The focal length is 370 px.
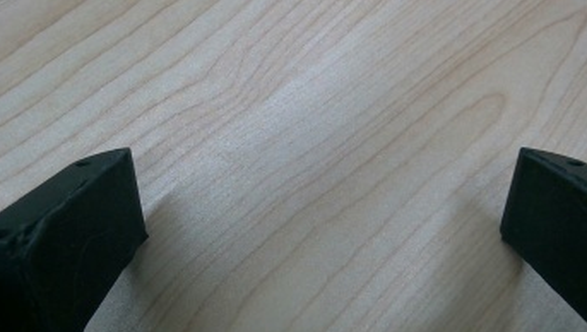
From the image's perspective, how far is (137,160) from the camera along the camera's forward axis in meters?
0.103

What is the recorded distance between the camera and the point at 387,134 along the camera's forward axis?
4.17 inches

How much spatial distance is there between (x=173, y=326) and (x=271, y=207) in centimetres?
3.6

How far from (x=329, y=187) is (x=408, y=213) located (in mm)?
22

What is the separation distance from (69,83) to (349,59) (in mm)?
86

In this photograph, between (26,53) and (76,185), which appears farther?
(26,53)

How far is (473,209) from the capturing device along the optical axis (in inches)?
3.82

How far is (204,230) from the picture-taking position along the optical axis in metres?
0.095

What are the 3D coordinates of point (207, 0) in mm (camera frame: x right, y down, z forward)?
(-28, -55, 126)

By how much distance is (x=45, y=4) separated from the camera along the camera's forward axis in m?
0.125

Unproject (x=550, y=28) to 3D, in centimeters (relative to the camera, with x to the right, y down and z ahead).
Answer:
(8.5, -4.5, 12.1)

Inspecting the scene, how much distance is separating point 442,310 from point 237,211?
56 mm

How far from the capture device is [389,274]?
9.1 centimetres

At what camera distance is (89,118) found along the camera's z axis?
0.355ft

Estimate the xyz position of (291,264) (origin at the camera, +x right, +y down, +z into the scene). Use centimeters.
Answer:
(0.0, 2.4, 9.2)

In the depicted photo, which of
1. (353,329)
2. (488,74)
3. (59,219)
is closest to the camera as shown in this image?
(59,219)

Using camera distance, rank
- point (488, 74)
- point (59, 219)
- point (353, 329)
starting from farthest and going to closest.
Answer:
point (488, 74)
point (353, 329)
point (59, 219)

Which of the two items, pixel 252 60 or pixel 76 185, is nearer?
pixel 76 185

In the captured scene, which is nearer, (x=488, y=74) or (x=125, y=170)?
(x=125, y=170)

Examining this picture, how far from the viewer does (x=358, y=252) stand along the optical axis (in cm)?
9.3

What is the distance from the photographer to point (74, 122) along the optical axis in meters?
0.108

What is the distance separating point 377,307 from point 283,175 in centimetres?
4.1

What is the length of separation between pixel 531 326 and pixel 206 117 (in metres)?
0.100
